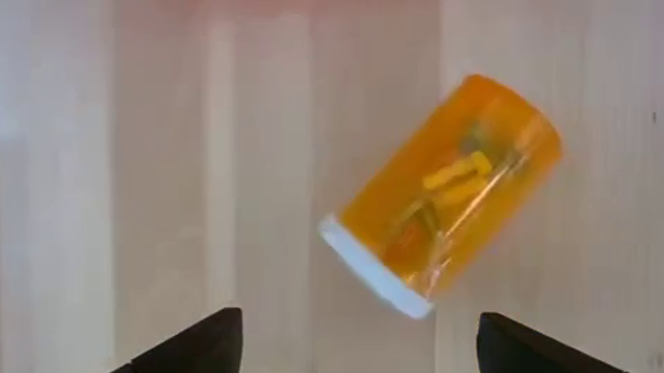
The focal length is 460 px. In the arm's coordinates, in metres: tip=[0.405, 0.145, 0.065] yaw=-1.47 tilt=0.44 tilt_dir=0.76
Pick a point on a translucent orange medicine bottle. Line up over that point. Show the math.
Translucent orange medicine bottle: at (408, 234)
Going straight down, the gripper lands at: (398, 302)
Error right in the image: about 0.008 m
Error up in the image: about 0.024 m
Image right, in the arm's axes = (cos(yaw), sin(yaw)) = (cos(-1.47), sin(-1.47)) = (0.101, -0.995)
Image up, in the arm's axes = (-sin(yaw), cos(yaw)) = (0.995, 0.101)
Move = error right * image right + error up * image up = 0.008 * (0.101, -0.995) + 0.024 * (0.995, 0.101) = (0.025, -0.006) m
Goal = tip + move = (0.405, 0.145) + (0.025, -0.006) = (0.430, 0.139) m
Length of the move = sqrt(0.025^2 + (-0.006)^2) = 0.026 m
Lined up before moving (within 0.02 m)? 0.026 >= 0.02, so no
